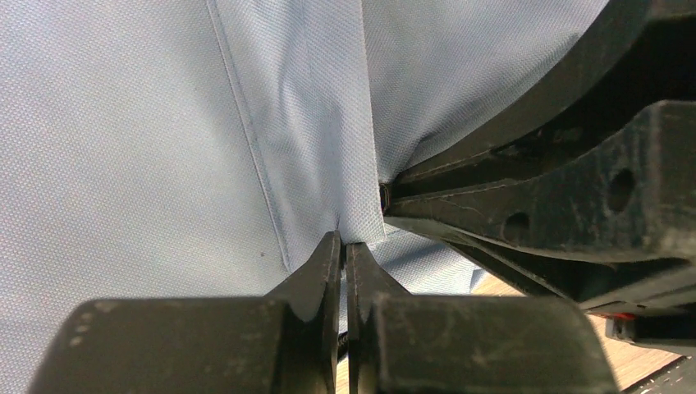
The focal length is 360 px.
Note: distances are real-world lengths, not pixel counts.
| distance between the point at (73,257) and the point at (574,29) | 218 mm. |
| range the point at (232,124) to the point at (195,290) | 71 mm. |
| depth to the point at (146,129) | 133 mm. |
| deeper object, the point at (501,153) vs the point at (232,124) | The point at (232,124). |
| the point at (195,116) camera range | 137 mm. |
